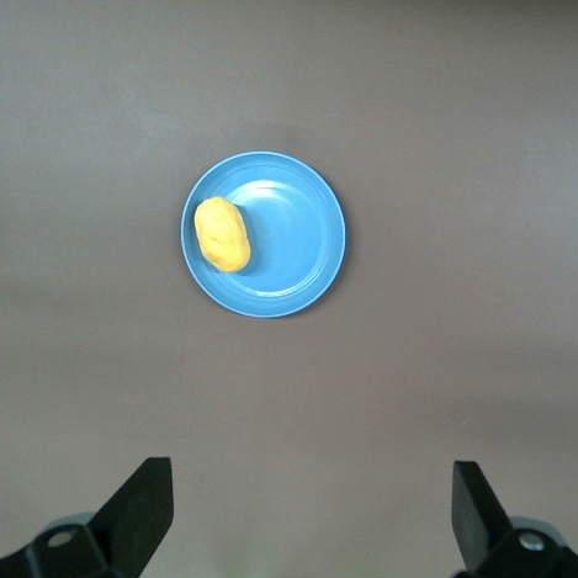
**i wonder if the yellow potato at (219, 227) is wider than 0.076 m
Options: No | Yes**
No

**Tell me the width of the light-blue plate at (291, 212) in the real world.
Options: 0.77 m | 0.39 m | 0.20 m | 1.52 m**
0.20 m

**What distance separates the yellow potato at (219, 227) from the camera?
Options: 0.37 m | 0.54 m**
0.54 m

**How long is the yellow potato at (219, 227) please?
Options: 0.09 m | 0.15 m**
0.09 m

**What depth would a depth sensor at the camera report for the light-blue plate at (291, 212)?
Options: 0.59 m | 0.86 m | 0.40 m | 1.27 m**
0.59 m

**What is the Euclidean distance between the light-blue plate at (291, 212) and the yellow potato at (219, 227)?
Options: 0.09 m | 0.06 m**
0.09 m

